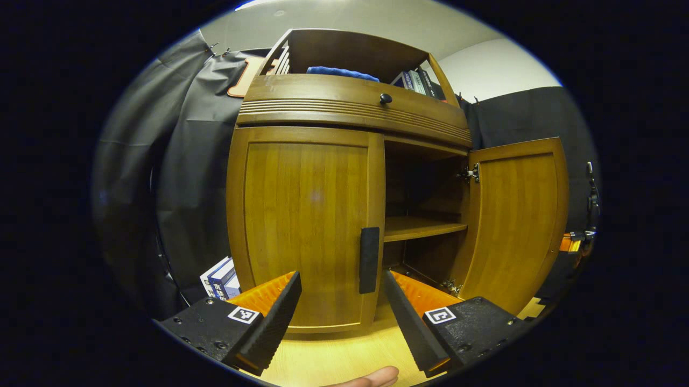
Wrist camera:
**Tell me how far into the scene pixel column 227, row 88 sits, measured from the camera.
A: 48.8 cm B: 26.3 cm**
A

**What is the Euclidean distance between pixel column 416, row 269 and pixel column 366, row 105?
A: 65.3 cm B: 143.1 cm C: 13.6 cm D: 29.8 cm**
A

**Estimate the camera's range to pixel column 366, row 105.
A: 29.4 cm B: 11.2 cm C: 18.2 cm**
A

